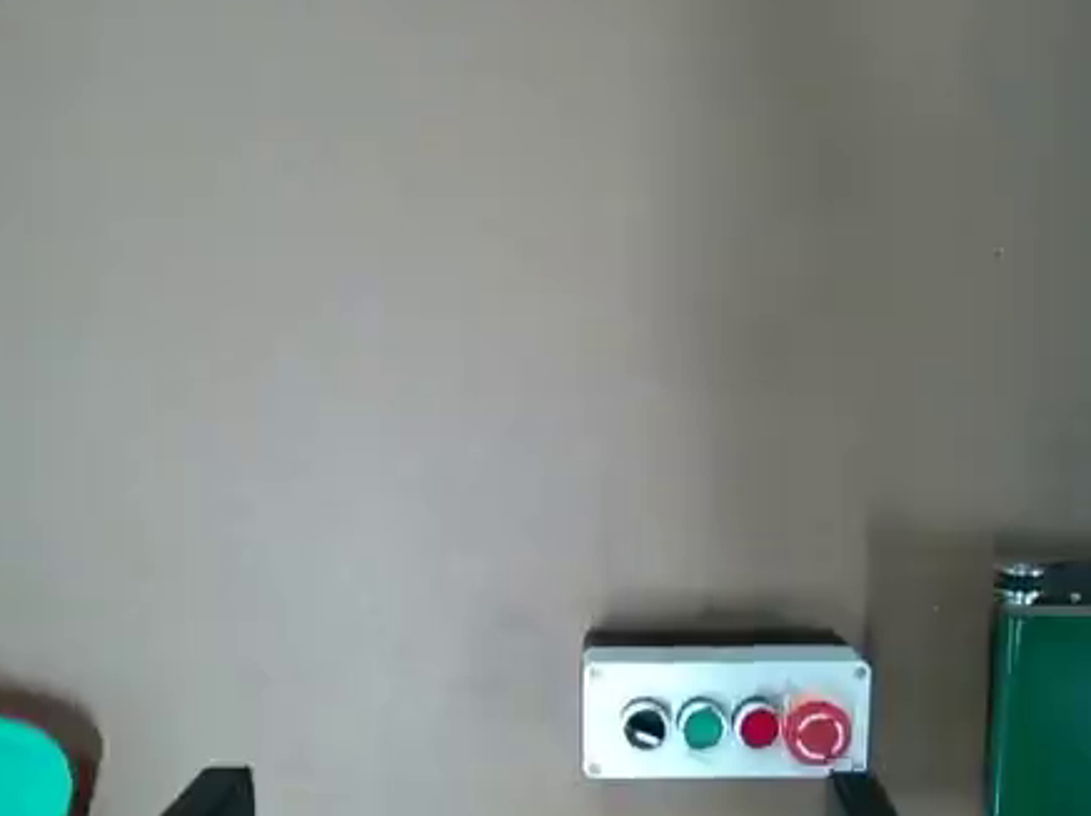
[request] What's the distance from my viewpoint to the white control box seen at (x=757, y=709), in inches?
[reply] I'd say 22.2 inches.
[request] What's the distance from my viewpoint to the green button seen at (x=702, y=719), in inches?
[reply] I'd say 22.2 inches.
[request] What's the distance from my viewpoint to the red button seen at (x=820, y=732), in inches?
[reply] I'd say 21.9 inches.
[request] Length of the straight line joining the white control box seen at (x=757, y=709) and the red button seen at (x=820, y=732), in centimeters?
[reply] About 3.7 centimeters apart.
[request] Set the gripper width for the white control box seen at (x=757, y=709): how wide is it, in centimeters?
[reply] It measures about 7.5 centimeters.
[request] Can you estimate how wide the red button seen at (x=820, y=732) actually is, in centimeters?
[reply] That'd be about 3.8 centimeters.
